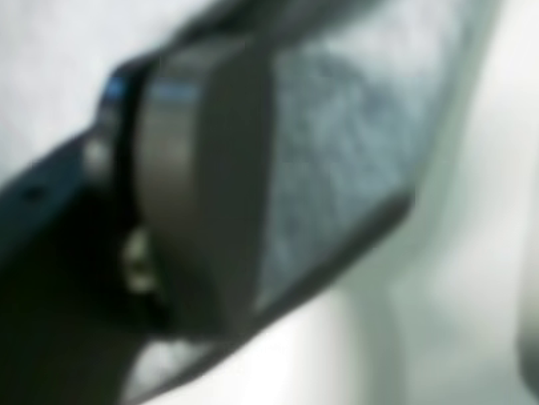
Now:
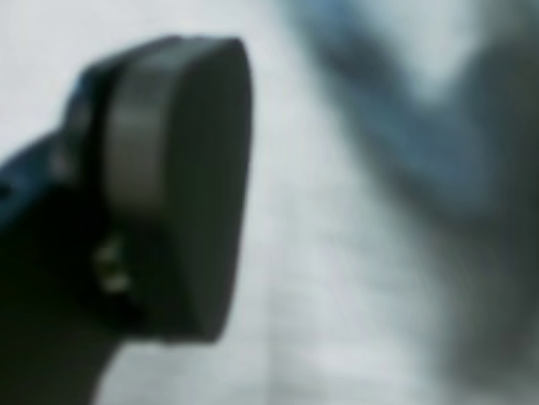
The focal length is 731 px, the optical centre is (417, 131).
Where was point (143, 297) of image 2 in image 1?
on the gripper
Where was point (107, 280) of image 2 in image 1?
on the gripper
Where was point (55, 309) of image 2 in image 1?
on the gripper
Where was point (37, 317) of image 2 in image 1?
on the gripper
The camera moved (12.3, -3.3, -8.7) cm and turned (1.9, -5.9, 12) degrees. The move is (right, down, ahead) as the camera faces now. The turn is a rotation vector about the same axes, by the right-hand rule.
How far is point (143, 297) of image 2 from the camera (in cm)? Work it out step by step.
In image 1: it moves with the camera, so can't triangulate
Depth by eye ≈ 8.7 cm
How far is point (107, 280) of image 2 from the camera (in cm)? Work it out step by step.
In image 1: it moves with the camera, so can't triangulate
Depth by eye ≈ 8.4 cm
